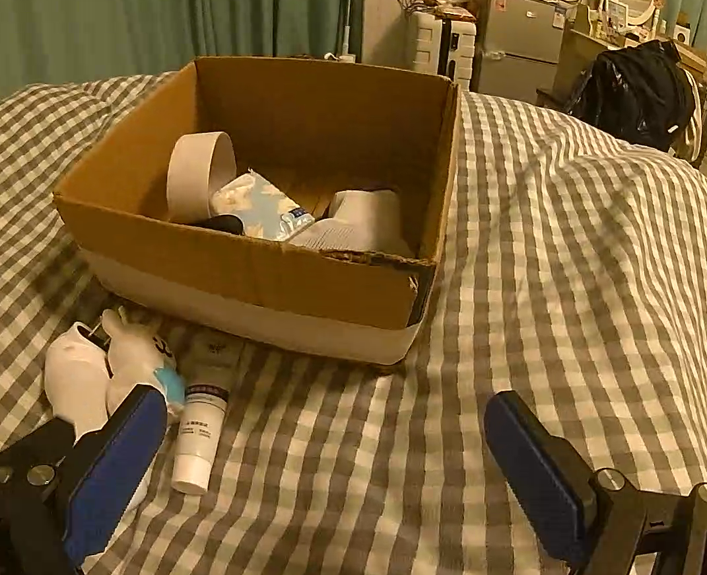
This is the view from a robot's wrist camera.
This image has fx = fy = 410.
For the white bottle at column 77, row 388 and the checked bedspread at column 592, row 295, whose distance to the camera is larger?

The checked bedspread, it's more distant.

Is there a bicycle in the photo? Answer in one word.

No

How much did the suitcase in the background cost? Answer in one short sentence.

I can't tell the suitcase's price from the photo.

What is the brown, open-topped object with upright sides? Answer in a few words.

A cardboard box

In this picture, how far from the camera is the spot at pixel column 498, row 39?

It's about 144.9 centimeters away.

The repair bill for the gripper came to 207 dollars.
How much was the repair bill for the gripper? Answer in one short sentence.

The repair bill was 207 dollars.

Range to the spot at pixel column 648, row 78?

The depth is 86.9 centimeters.

How far is the white bottle at column 77, row 388 from the fridge at column 519, row 38?

Around 192.0 centimeters.

